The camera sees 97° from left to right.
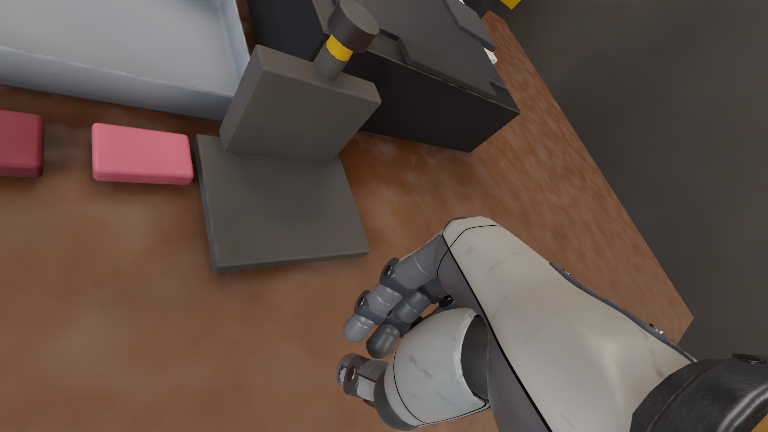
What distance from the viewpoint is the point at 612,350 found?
67mm

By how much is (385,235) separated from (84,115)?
0.230m

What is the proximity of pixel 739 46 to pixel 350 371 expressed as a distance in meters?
2.326

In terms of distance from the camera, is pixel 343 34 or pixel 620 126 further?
pixel 620 126

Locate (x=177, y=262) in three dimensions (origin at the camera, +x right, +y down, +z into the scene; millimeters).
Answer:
(-122, 27, 202)

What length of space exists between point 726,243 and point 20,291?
2287 mm

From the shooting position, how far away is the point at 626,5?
6.176 feet

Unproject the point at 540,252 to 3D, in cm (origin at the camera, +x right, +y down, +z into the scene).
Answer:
(22.9, 5.3, 49.8)

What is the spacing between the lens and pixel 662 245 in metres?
1.774

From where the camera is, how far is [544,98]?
0.994m

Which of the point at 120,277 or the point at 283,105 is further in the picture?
the point at 283,105

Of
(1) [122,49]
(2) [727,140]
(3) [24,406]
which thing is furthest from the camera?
(2) [727,140]

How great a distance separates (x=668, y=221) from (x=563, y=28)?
1.299 m

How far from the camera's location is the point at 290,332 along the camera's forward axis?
222 millimetres

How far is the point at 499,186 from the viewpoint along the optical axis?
521 millimetres

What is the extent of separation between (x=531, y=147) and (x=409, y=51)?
1.640 feet

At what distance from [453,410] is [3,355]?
0.187 metres

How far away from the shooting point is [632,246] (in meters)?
0.808

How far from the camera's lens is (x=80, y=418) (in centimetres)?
14.9

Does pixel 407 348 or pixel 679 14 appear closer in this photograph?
pixel 407 348

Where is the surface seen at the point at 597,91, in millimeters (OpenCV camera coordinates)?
(1245, -726, 1990)

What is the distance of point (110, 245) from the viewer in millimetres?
186

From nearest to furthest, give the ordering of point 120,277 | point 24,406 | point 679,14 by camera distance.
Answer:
point 24,406, point 120,277, point 679,14
